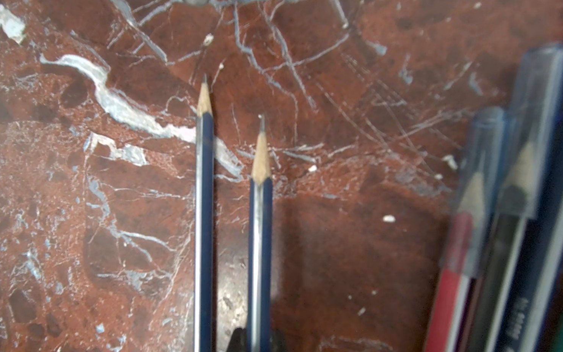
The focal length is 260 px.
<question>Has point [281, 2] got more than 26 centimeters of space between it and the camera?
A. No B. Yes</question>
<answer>A</answer>
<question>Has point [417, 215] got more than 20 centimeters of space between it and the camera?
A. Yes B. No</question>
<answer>B</answer>
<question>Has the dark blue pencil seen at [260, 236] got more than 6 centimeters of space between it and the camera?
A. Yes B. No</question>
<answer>A</answer>
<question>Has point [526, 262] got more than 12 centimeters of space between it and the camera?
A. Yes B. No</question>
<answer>B</answer>
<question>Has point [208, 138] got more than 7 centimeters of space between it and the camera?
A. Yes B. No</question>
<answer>A</answer>
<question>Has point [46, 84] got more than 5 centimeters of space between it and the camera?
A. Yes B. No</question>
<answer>A</answer>
